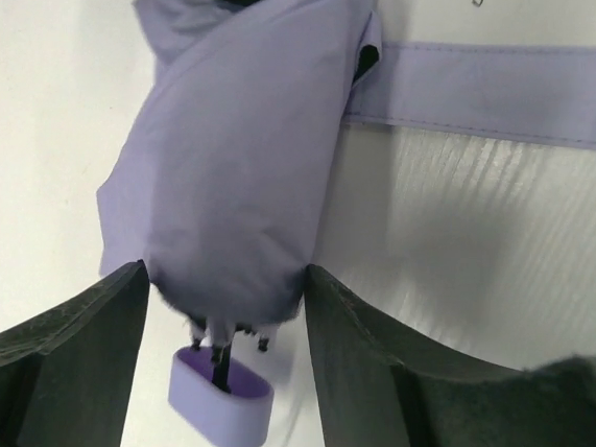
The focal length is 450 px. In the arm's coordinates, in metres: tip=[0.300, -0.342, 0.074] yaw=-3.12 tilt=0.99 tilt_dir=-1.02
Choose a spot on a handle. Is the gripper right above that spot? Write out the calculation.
Handle: pixel (219, 403)
Spot straight below the gripper: (226, 271)
Gap right in the picture ≈ -0.022 m
Gap up in the picture ≈ -0.061 m
Picture right, in the arm's axes = (cos(yaw), sin(yaw)) = (cos(-3.12), sin(-3.12)) = (-1.000, -0.022)
Picture up, in the arm's axes = (-sin(yaw), cos(yaw)) = (0.022, -1.000)
Move = gap right · picture right + gap up · picture up = -0.022 · (-1.000, -0.022) + (-0.061) · (0.022, -1.000) = (0.021, 0.061) m
New position = tip + move = (0.300, -0.342) + (0.021, 0.061) = (0.321, -0.281) m
Length of the move = √(0.021² + 0.061²) = 0.065 m
Lined up (within 0.02 m)? 0.065 ≥ 0.02, so no
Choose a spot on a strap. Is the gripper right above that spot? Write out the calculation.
Strap: pixel (523, 95)
Spot straight below the gripper: (226, 271)
Gap right in the picture ≈ 0.075 m
Gap up in the picture ≈ 0.056 m
Picture right, in the arm's axes = (cos(yaw), sin(yaw)) = (cos(-3.12), sin(-3.12)) = (-1.000, -0.022)
Picture up, in the arm's axes = (-sin(yaw), cos(yaw)) = (0.022, -1.000)
Move = gap right · picture right + gap up · picture up = 0.075 · (-1.000, -0.022) + 0.056 · (0.022, -1.000) = (-0.074, -0.058) m
New position = tip + move = (0.300, -0.342) + (-0.074, -0.058) = (0.226, -0.400) m
Length of the move = √((-0.074)² + (-0.058)²) = 0.094 m
Lined up (within 0.02 m)? 0.094 ≥ 0.02, so no
